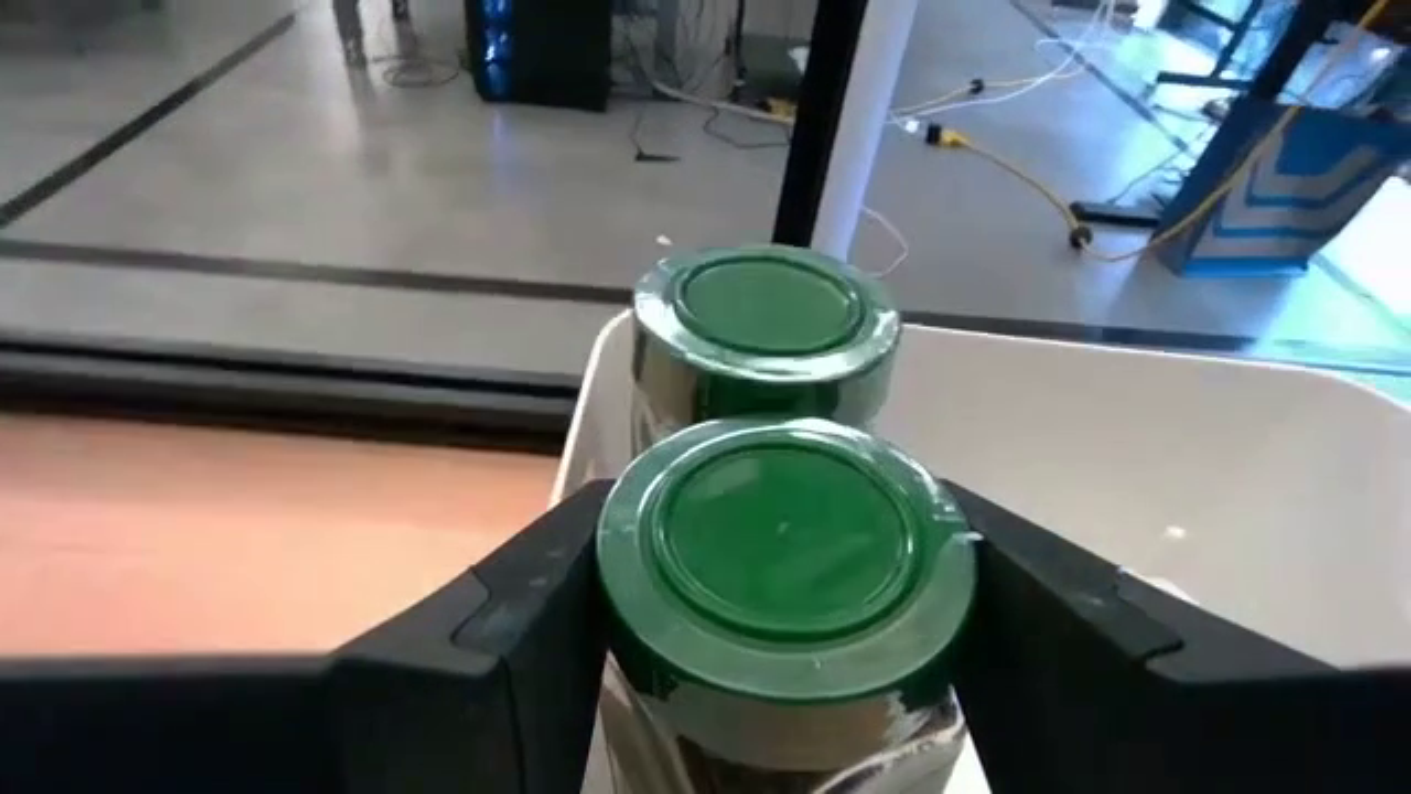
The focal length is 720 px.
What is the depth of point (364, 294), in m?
1.685
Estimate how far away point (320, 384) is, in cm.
23.4
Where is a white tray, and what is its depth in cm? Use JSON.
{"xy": [1218, 466], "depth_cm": 19.1}
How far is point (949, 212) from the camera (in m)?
2.316
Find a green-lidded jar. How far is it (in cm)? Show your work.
Location: (766, 323)
Edges: (634, 355), (901, 324)
Size in pixels = √((901 - 634)² + (355 - 324)²) = 269 px
Actual size ≈ 4.3 cm
Depth = focal length · actual size / size in pixels = 720 · 4.3 / 269 = 11.5 cm
